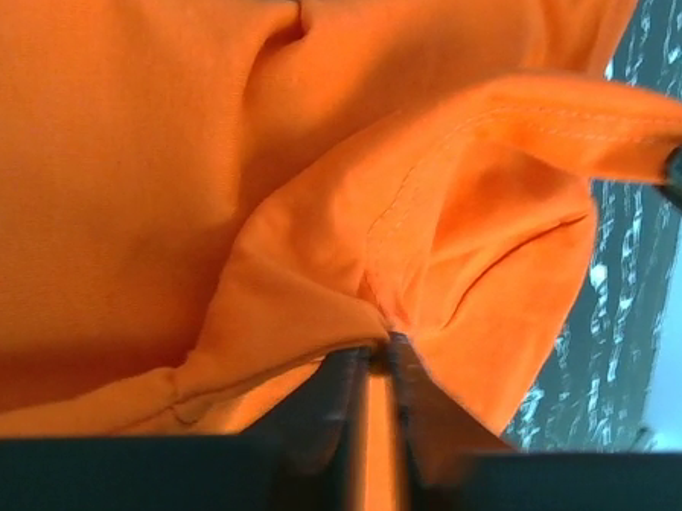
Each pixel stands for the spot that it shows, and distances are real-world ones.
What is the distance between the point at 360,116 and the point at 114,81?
6.4 centimetres

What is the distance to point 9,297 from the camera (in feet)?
0.381

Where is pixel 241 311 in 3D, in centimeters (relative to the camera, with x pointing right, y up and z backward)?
(-2.2, -1.3, -13.7)

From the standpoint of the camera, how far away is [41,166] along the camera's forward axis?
0.115 meters

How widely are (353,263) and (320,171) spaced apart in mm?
24

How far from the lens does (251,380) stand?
0.432 ft

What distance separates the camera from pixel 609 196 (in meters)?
0.347

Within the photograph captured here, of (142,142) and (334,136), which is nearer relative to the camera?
(142,142)

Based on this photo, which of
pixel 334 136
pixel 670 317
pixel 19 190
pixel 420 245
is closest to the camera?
pixel 19 190

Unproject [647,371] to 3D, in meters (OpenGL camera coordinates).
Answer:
(0.284, -0.108, -0.524)

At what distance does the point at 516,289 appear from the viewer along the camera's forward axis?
0.234m

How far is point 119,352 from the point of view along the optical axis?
0.134m

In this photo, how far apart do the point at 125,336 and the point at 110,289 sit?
0.039 feet

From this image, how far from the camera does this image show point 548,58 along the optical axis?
0.218 m

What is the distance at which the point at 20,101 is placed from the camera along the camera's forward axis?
0.110m

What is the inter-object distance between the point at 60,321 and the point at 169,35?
0.062 meters

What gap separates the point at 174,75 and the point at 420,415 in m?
0.085

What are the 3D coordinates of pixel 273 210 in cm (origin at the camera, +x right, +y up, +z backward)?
(-1.6, 1.1, -14.2)

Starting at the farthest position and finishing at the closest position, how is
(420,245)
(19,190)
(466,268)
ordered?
(466,268)
(420,245)
(19,190)

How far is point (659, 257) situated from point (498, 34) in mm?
339

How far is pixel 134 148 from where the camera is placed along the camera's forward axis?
0.125 m

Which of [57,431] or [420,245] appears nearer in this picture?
[57,431]

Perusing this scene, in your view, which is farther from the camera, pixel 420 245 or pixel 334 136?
pixel 420 245
